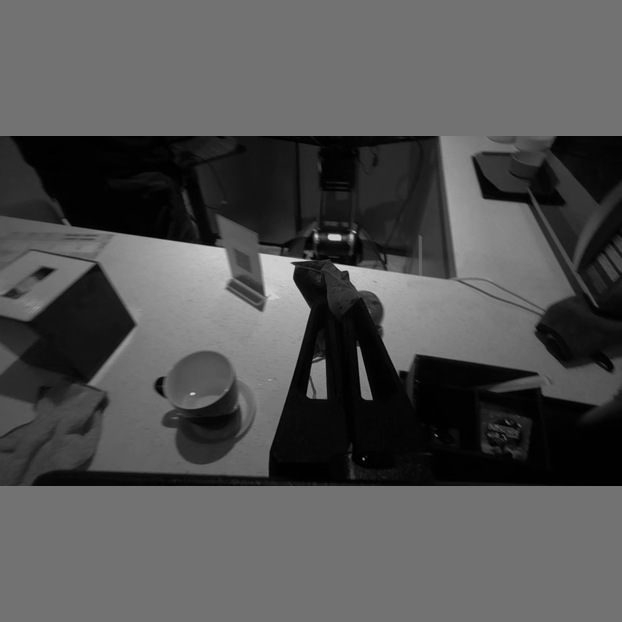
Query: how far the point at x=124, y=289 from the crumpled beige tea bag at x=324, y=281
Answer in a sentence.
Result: The estimated distance from the crumpled beige tea bag at x=324, y=281 to the point at x=124, y=289 is 67.4cm.
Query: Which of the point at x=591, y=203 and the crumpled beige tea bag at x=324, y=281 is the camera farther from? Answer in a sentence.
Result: Checking the point at x=591, y=203 against the crumpled beige tea bag at x=324, y=281, the farther from the camera turns out to be the point at x=591, y=203.
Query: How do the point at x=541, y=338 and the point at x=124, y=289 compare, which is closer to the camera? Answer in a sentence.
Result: From the camera's viewpoint, the closer of the point at x=541, y=338 and the point at x=124, y=289 is the point at x=541, y=338.
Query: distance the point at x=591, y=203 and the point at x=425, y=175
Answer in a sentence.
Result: distance from the point at x=591, y=203 to the point at x=425, y=175 is roughly 89.3cm
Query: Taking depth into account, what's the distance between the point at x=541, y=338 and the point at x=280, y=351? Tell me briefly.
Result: Straight-line distance, the point at x=541, y=338 to the point at x=280, y=351: 45.8cm.
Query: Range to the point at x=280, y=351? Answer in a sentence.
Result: The depth of the point at x=280, y=351 is 54.3cm.
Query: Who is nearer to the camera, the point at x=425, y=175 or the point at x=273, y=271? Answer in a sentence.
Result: Of the point at x=425, y=175 and the point at x=273, y=271, nearest the camera position is the point at x=273, y=271.
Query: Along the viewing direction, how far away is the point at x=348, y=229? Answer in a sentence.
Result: The estimated depth of the point at x=348, y=229 from the camera is 138.2cm.
